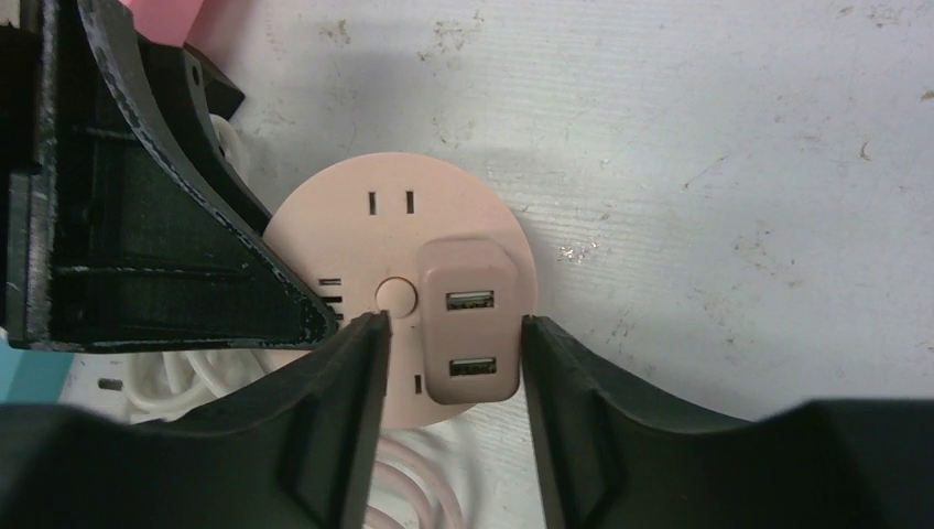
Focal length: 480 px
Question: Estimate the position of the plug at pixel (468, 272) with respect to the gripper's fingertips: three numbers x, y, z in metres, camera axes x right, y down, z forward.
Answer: (0.005, -0.016, -0.006)

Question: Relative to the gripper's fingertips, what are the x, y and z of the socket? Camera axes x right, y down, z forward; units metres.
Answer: (-0.023, -0.040, 0.020)

